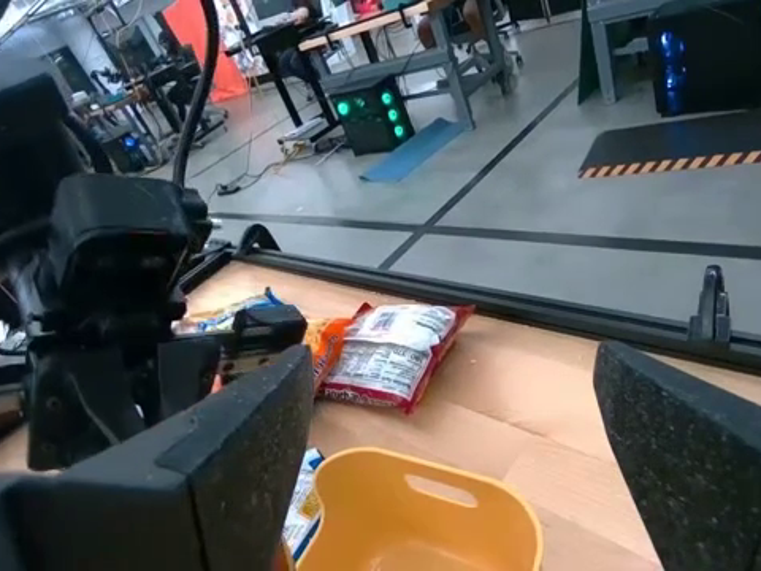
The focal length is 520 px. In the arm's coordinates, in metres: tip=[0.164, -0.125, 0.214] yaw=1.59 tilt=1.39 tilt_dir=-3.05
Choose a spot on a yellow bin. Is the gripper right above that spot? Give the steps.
Yellow bin: at (419, 516)
Going straight down, the gripper lands: below the picture
Gap right in the picture ≈ -0.072 m
Gap up in the picture ≈ 0.094 m
Picture right, in the arm's axes = (cos(yaw), sin(yaw)) = (cos(1.59), sin(1.59)) = (-0.019, 1.000)
Picture up, in the arm's axes = (-sin(yaw), cos(yaw)) = (-1.000, -0.019)
Move = gap right × picture right + gap up × picture up = -0.072 × (-0.019, 1.000) + 0.094 × (-1.000, -0.019) = (-0.093, -0.074) m
Target = tip + move = (0.164, -0.125) + (-0.093, -0.074) = (0.071, -0.199) m
Distance to move = √((-0.093)² + (-0.074)²) = 0.119 m
Lined up (within 0.02 m)? 0.119 ≥ 0.02, so no
